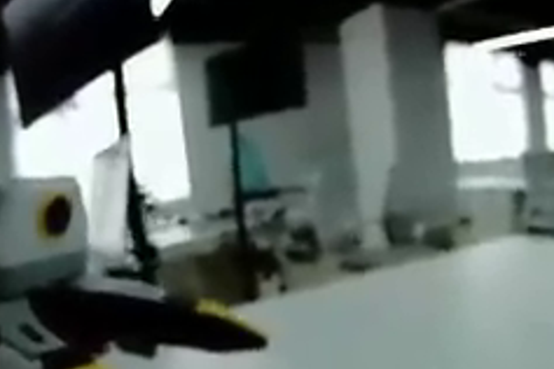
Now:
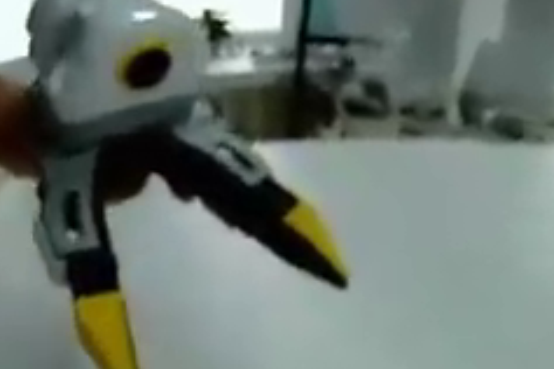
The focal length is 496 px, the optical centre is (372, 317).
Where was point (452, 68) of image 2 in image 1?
[357, 194]
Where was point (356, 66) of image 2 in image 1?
[286, 215]
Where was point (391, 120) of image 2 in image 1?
[326, 259]
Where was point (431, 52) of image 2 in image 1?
[341, 184]
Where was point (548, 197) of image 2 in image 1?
[532, 278]
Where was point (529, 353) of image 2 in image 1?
out of view
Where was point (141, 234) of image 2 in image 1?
out of view
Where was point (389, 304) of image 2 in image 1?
out of view
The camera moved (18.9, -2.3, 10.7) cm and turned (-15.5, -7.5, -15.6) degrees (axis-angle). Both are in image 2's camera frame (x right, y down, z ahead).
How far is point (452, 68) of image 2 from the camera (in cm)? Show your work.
Match in image 1: (357, 194)
Lens distortion: too large to triangulate
Depth ≈ 376.9 cm
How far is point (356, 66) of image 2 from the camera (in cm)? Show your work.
Match in image 1: (286, 215)
Lens distortion: too large to triangulate
Depth ≈ 214.8 cm
